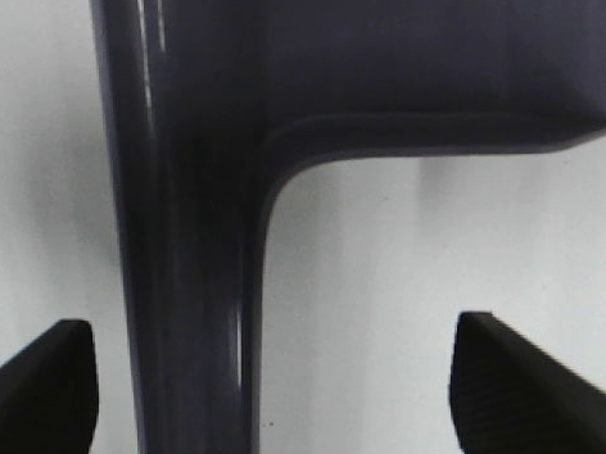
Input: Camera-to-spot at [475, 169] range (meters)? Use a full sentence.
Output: In this image, the depth of the spot at [475, 169] is roughly 0.165 m.
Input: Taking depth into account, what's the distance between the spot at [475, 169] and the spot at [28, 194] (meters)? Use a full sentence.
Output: The distance separating the spot at [475, 169] and the spot at [28, 194] is roughly 0.112 m.
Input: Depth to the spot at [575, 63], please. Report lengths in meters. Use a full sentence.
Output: In camera coordinates, the spot at [575, 63] has a depth of 0.153 m.
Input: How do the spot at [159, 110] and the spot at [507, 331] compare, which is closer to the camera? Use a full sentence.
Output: Of the spot at [159, 110] and the spot at [507, 331], the camera is closer to the spot at [507, 331].
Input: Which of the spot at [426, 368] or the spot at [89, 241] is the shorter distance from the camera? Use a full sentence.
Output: Of the spot at [426, 368] and the spot at [89, 241], the lower depth value goes to the spot at [89, 241].
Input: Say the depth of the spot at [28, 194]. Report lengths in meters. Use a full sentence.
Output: From where the picture was taken, the spot at [28, 194] is about 0.153 m away.
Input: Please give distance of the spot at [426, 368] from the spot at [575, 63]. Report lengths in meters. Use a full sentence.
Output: Going straight from the spot at [426, 368] to the spot at [575, 63] covers 0.094 m.
